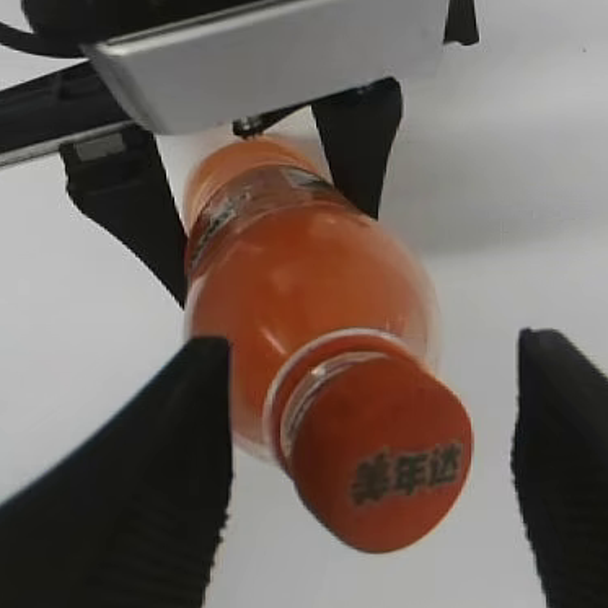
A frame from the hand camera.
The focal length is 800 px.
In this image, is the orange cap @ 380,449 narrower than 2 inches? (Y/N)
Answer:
Y.
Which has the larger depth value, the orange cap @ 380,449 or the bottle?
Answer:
The bottle.
